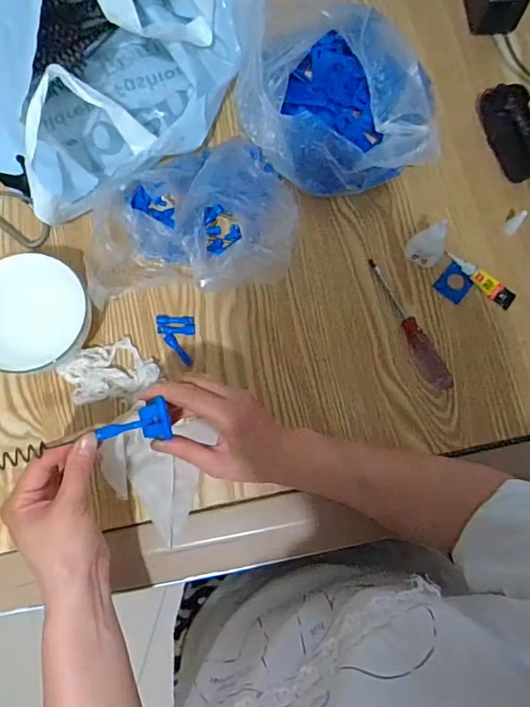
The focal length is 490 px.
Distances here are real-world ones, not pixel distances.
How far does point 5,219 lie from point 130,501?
1.076ft

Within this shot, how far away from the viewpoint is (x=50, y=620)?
346 millimetres

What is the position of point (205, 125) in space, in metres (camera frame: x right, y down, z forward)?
(-0.060, -0.233, 0.504)

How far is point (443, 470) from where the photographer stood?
0.460 metres

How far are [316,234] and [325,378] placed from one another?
153 millimetres

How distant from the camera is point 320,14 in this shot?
491 mm

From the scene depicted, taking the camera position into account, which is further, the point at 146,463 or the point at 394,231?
the point at 394,231

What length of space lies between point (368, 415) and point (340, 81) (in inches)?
14.48

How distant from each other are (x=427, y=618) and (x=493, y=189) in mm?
434

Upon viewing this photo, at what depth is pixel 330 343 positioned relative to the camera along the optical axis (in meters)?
0.500

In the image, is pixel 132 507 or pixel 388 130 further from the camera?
pixel 388 130

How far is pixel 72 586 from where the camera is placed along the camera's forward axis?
34.5 cm

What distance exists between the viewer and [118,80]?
0.565 m

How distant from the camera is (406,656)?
0.966 ft

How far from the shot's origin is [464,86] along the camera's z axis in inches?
22.64

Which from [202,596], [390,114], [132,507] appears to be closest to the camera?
[132,507]

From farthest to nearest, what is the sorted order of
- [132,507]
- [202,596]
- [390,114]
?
1. [202,596]
2. [390,114]
3. [132,507]

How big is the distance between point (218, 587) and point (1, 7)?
0.618 meters

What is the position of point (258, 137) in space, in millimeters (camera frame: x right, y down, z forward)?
(-6, -219, 500)

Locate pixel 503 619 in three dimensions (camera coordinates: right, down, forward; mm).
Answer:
(137, 152, 282)

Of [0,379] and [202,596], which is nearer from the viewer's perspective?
[0,379]

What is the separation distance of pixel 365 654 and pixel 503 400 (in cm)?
28.6

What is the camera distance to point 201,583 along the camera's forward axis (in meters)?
0.615
